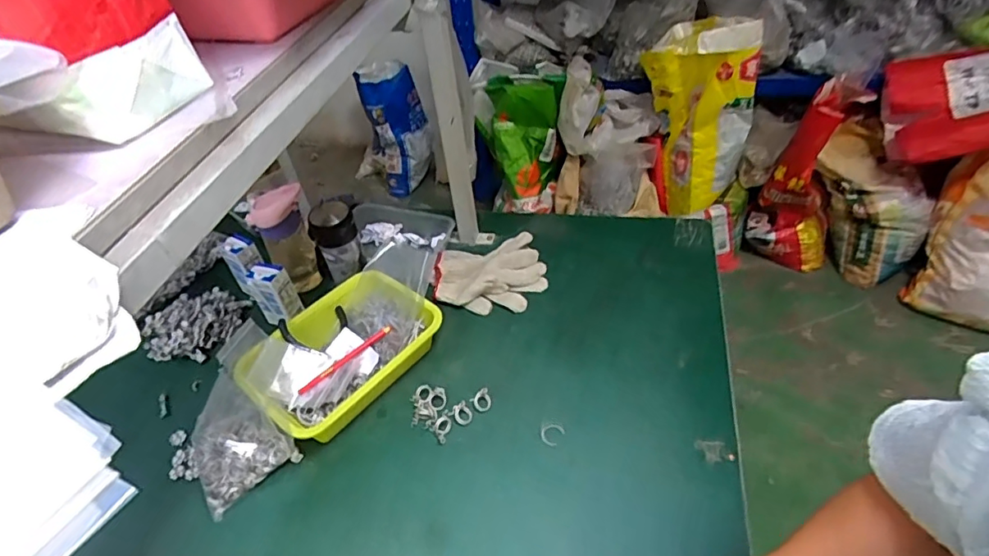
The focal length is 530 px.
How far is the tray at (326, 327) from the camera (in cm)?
80.0
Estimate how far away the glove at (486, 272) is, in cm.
92.8
